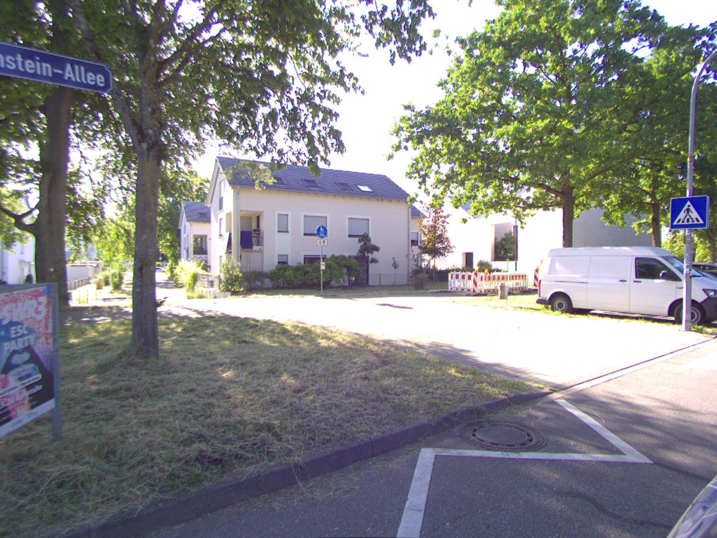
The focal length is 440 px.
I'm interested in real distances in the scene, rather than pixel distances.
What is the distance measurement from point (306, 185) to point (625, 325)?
84.8ft

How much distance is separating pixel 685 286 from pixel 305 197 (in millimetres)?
25592

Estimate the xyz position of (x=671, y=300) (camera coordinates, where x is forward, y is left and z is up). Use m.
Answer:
(11.68, -8.29, -0.81)

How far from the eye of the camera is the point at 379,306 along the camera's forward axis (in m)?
15.4

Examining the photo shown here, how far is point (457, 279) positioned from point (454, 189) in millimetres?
4934

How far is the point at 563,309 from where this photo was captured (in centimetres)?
1381

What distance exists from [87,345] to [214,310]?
681 centimetres

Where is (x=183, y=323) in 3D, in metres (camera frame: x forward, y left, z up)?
(10.23, 3.98, -1.18)

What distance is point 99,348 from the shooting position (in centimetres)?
667

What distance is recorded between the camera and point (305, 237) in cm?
3315

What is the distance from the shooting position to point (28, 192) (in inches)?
625

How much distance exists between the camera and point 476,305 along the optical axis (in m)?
15.3

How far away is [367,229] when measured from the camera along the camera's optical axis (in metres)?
35.6

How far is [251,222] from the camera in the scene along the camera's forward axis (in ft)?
112

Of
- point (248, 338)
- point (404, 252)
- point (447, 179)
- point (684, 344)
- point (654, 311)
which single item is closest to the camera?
point (248, 338)

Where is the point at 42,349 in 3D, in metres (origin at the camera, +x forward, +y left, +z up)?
(6.84, 4.80, -1.16)

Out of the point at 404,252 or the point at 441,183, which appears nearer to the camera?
the point at 441,183

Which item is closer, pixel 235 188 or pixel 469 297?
pixel 469 297

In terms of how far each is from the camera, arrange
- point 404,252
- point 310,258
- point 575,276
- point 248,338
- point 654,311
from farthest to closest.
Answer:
point 404,252 > point 310,258 > point 575,276 > point 654,311 > point 248,338

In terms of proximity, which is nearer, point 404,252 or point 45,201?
point 45,201

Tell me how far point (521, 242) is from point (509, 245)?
7.63ft

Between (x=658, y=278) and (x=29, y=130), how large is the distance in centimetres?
1426

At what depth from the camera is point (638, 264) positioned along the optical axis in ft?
40.7
